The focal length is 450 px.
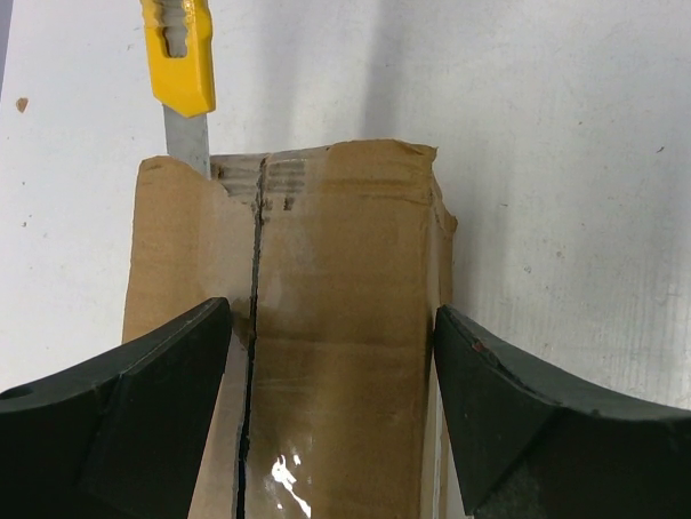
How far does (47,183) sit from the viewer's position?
0.401 metres

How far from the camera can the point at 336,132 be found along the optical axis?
29.5 cm

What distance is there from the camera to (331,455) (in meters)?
0.126

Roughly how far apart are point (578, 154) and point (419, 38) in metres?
0.120

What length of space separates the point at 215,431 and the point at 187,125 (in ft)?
0.336

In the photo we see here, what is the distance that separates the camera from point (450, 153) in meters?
0.265

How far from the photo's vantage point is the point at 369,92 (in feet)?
0.944

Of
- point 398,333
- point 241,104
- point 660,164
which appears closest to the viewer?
point 398,333

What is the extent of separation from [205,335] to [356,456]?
0.054m

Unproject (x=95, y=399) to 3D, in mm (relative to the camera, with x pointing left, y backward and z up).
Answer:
(41, -72, -23)

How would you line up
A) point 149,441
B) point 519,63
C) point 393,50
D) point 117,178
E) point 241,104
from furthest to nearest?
point 117,178
point 241,104
point 393,50
point 519,63
point 149,441

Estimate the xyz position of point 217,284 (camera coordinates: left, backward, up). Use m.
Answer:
(0.042, -0.147, -0.008)

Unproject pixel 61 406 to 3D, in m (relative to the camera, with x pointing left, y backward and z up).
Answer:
(0.041, -0.064, -0.021)

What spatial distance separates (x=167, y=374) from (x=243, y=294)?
0.047m

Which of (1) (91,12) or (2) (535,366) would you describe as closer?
(2) (535,366)

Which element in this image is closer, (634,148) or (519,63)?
(634,148)

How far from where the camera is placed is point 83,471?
0.069 m

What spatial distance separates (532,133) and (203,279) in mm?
196

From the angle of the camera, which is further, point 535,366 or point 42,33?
point 42,33

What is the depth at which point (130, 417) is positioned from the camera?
0.272 feet

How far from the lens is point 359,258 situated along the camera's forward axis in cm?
13.3

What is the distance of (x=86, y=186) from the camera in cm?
38.1

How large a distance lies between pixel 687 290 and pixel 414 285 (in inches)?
6.70
